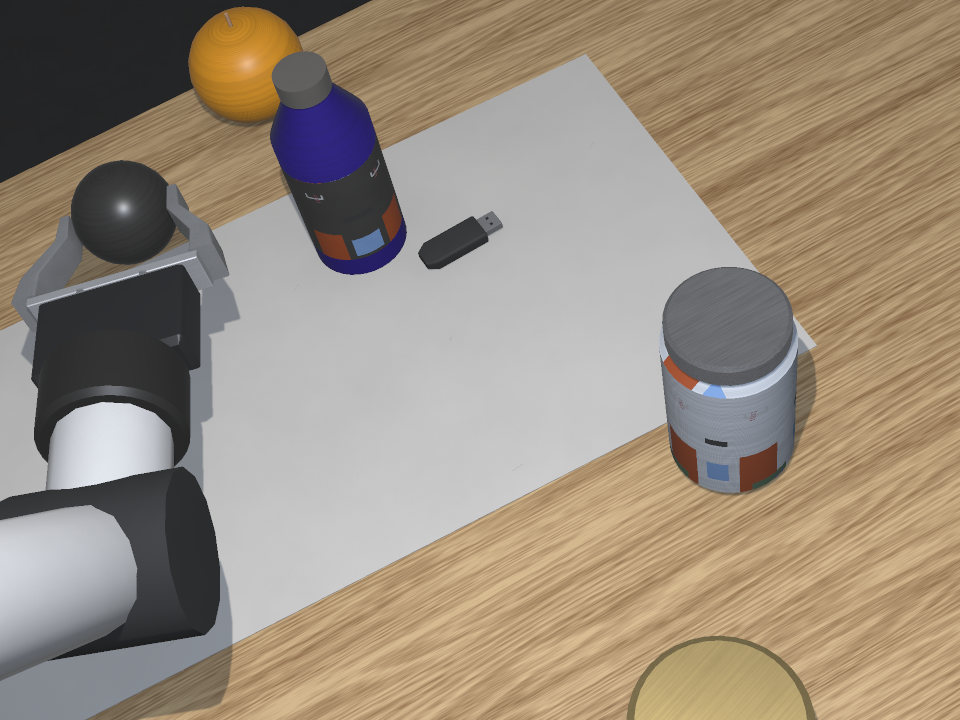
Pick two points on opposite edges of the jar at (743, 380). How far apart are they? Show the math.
True size ≈ 6.2 cm
Edges: (663, 380), (796, 380)
Apparent size = 796 - 663 = 133 px
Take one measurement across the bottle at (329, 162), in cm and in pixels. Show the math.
True size ≈ 5.6 cm
Edges: (285, 178), (379, 146)
Apparent size = sqrt((379 - 285)^2 + (178 - 146)^2) = 99 px
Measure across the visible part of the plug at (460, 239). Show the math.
True size ≈ 5.4 cm
Edges: (422, 261), (498, 218)
Apparent size = sqrt((498 - 422)^2 + (261 - 218)^2) = 87 px
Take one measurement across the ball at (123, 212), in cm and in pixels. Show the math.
True size ≈ 5.0 cm
Edges: (72, 221), (165, 205)
Apparent size = sqrt((165 - 72)^2 + (221 - 205)^2) = 94 px
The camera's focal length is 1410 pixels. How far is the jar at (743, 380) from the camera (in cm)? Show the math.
Depth = focal length * true size / apparent size = 1410 * 6.2 / 133 = 65.7 cm
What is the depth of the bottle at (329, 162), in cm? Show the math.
Depth = focal length * true size / apparent size = 1410 * 5.6 / 99 = 79.8 cm
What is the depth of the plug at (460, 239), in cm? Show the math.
Depth = focal length * true size / apparent size = 1410 * 5.4 / 87 = 87.5 cm
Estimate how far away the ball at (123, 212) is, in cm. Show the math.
Depth = focal length * true size / apparent size = 1410 * 5.0 / 94 = 75.0 cm
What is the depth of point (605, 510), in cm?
74.4
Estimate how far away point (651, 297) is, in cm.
81.3
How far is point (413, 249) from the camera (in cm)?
86.2
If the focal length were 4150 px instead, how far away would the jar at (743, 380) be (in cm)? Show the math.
Depth = focal length * true size / apparent size = 4150 * 6.2 / 133 = 193.5 cm
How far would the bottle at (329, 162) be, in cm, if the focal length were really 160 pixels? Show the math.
Depth = focal length * true size / apparent size = 160 * 5.6 / 99 = 9.1 cm
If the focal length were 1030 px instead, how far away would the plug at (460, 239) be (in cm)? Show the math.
Depth = focal length * true size / apparent size = 1030 * 5.4 / 87 = 63.9 cm
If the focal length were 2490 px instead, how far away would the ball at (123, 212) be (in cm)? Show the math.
Depth = focal length * true size / apparent size = 2490 * 5.0 / 94 = 132.4 cm
